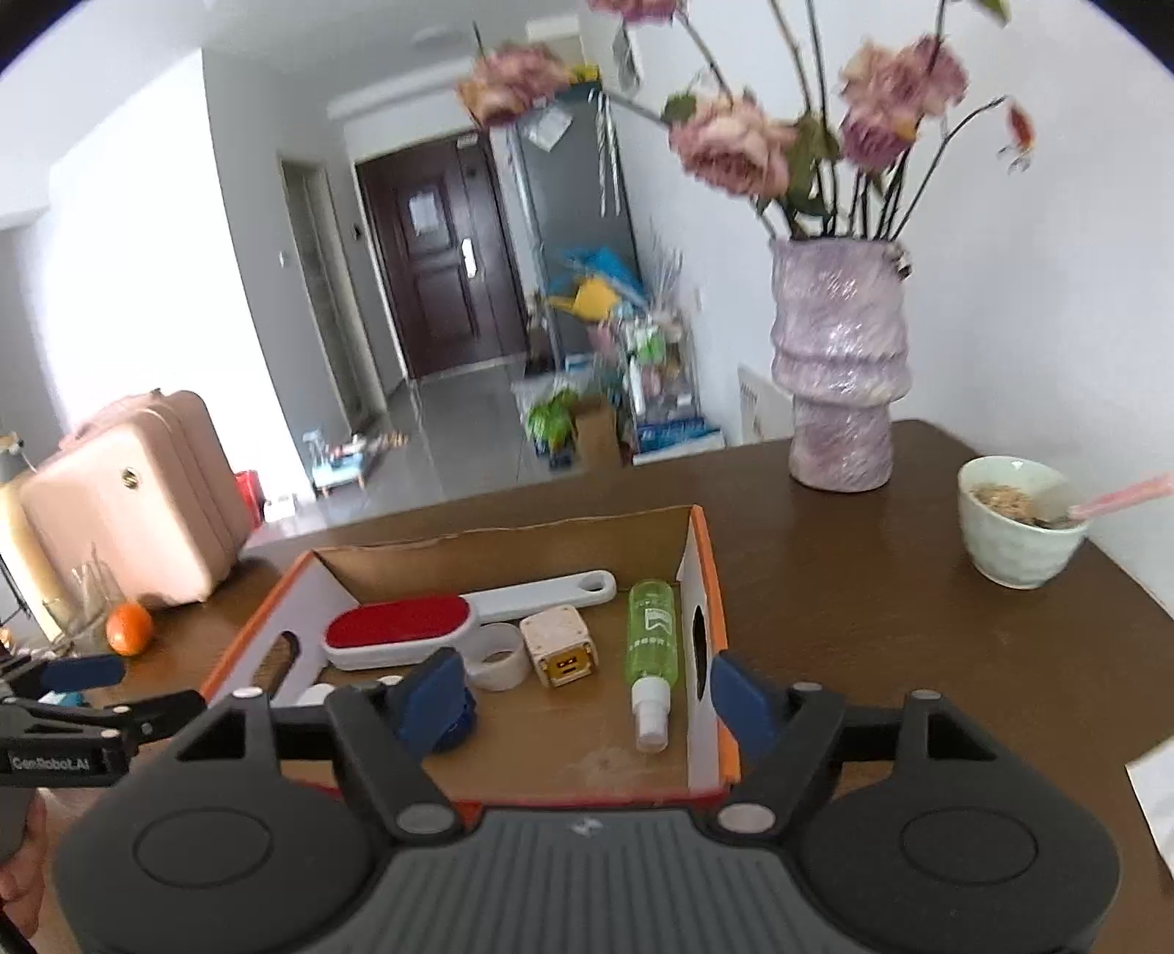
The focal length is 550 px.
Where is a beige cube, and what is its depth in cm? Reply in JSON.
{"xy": [559, 646], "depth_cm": 34.0}
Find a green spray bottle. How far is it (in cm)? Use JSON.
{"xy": [650, 646], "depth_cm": 33.0}
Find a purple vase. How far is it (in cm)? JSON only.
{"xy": [841, 382], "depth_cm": 43.1}
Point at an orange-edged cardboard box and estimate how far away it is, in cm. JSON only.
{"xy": [708, 579], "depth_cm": 31.3}
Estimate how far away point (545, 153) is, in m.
2.408
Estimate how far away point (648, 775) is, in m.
0.286
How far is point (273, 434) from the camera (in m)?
2.563
